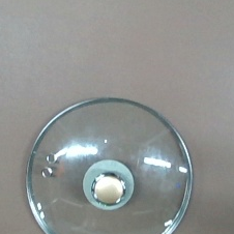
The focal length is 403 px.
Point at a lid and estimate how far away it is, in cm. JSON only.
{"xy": [109, 177], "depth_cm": 52.7}
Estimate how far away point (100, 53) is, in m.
0.577
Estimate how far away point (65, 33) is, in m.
0.574
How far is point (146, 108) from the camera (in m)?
0.580
